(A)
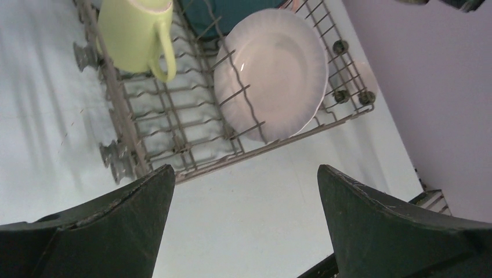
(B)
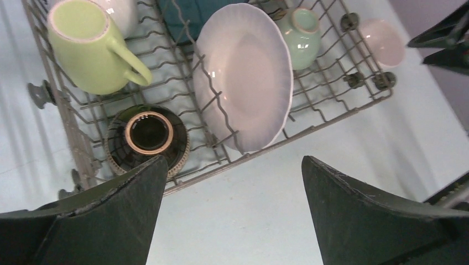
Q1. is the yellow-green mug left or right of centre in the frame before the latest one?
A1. left

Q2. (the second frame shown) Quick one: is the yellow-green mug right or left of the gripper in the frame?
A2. left

